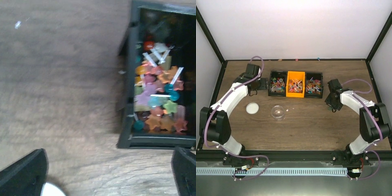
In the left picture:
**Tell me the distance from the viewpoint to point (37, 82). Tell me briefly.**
245 mm, roughly.

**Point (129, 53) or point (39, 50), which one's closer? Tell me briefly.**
Going with point (129, 53).

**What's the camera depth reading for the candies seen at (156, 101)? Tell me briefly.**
It's 239 mm away.

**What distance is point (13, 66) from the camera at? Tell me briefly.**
About 247 mm from the camera.

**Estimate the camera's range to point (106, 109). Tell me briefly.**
Somewhere near 243 mm.

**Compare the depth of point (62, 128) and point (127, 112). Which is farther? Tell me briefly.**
Point (62, 128).

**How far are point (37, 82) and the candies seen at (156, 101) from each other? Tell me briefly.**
About 182 mm, straight-line.

